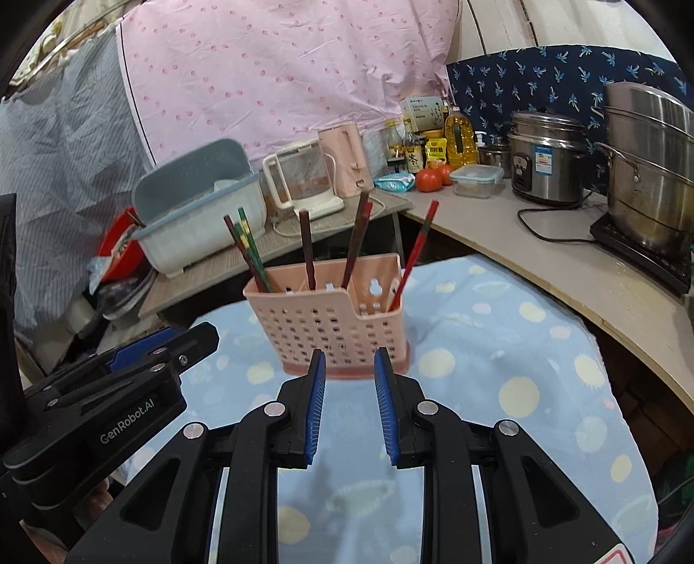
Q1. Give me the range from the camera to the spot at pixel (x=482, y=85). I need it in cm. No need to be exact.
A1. In camera coordinates, the spot at pixel (x=482, y=85) has a depth of 77 centimetres.

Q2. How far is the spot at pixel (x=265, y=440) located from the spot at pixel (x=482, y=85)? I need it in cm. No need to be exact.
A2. Measured in 3D, the distance from the spot at pixel (x=265, y=440) to the spot at pixel (x=482, y=85) is 129 centimetres.

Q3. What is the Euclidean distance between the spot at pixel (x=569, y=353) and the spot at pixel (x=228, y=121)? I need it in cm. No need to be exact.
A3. Straight-line distance, the spot at pixel (x=569, y=353) to the spot at pixel (x=228, y=121): 109 centimetres.

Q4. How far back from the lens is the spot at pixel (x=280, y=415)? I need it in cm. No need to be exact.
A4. Relative to the camera, the spot at pixel (x=280, y=415) sits at a depth of 7 centimetres.

